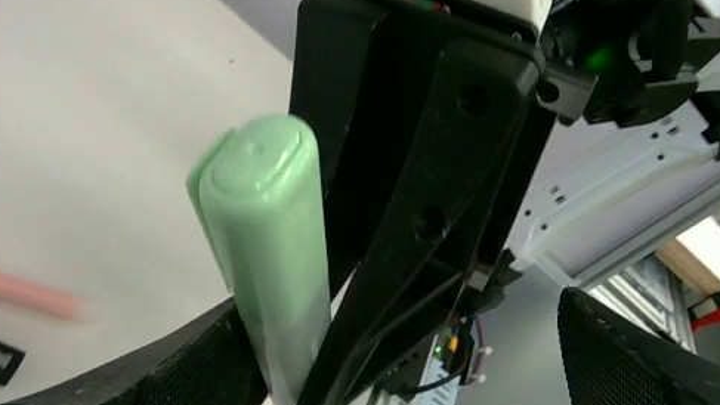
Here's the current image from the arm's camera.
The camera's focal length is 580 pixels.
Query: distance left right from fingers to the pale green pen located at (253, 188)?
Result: My estimate is 21 millimetres to the left.
